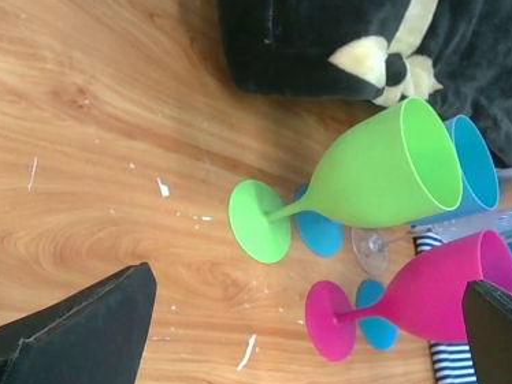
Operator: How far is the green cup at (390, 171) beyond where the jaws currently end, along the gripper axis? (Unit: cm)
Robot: About 16 cm.
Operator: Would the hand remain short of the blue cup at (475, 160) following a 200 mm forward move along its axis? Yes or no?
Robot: Yes.
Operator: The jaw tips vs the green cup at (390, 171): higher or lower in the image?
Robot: In the image, the jaw tips appear lower than the green cup at (390, 171).
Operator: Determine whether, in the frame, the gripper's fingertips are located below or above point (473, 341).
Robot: The gripper's fingertips appear above point (473, 341) in the frame.
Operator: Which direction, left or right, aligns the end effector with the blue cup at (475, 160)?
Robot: Easy: right.
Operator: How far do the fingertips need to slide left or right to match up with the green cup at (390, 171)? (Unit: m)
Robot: My estimate is 0.05 m to the right.
